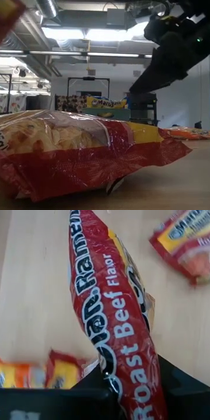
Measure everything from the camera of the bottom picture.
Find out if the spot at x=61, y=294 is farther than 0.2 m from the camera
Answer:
yes
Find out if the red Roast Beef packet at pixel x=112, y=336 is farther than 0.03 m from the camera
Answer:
yes
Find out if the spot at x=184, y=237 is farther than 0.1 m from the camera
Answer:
yes
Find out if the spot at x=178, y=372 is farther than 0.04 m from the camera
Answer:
yes
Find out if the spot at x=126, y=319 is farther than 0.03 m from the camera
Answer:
yes
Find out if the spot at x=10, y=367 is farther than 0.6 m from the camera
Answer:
no
